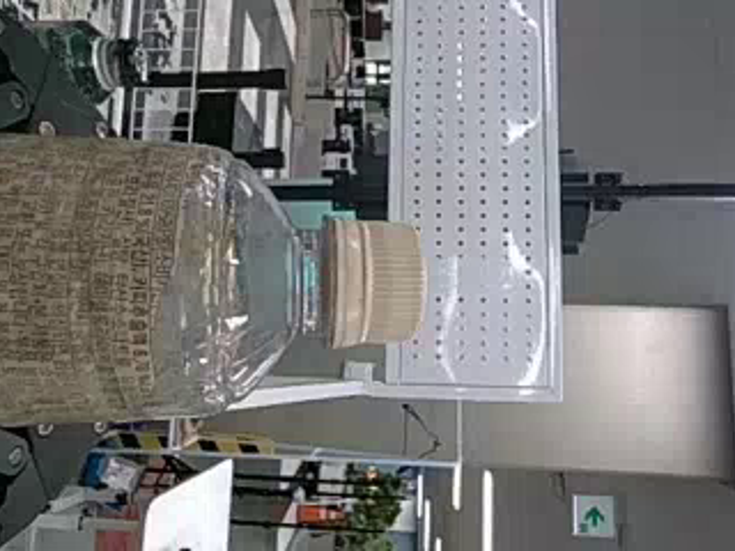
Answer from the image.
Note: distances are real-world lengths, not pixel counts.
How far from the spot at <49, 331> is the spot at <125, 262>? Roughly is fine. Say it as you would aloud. Nineteen millimetres
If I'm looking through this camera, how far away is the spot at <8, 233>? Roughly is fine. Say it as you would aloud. Eighty-seven millimetres
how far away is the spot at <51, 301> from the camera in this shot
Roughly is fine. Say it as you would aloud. Eighty-seven millimetres
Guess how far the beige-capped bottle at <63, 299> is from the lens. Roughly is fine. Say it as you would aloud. Eighty-seven millimetres
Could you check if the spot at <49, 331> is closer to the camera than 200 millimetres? Yes
